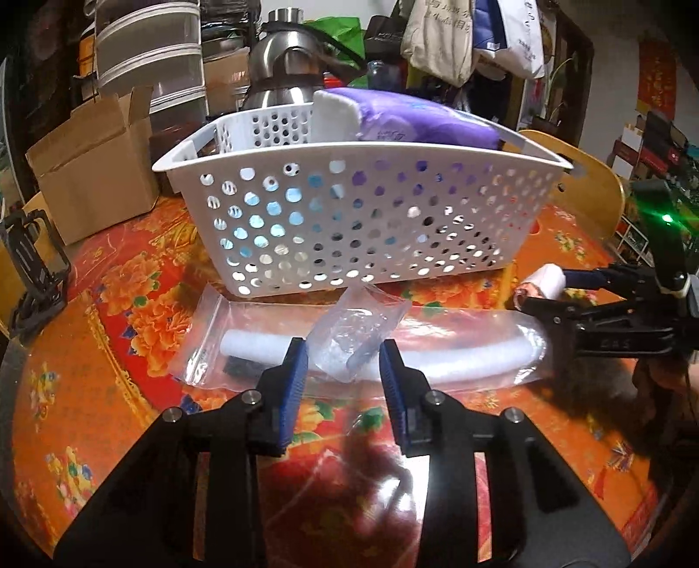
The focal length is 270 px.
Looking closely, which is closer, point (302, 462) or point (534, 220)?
point (302, 462)

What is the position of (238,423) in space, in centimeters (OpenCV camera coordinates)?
(-2.9, 4.1, 6.3)

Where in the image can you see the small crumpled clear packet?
(355, 332)

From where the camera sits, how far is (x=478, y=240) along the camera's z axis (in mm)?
184

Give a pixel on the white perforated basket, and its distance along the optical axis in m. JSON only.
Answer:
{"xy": [362, 219], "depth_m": 0.153}

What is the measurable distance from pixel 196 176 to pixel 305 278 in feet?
0.327

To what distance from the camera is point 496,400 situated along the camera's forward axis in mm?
143

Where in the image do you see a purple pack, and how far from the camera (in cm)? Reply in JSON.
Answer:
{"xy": [419, 120], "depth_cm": 13.4}

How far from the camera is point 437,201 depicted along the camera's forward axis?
15.0cm

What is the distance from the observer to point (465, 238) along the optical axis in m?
0.180

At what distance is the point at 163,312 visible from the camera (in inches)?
7.70

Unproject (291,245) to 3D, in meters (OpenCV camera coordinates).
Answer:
(-0.031, -0.019, 0.161)

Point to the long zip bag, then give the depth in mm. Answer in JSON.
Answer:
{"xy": [277, 320], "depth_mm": 176}

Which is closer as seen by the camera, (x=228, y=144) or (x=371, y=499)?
(x=371, y=499)

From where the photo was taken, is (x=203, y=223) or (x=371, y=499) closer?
(x=371, y=499)

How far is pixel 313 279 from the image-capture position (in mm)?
188

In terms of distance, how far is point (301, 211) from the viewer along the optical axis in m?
0.143

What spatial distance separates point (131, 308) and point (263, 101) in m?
0.315

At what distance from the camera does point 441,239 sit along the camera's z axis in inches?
6.95

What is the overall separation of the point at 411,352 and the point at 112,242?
1.314 feet

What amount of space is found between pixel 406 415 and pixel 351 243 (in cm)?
11.6
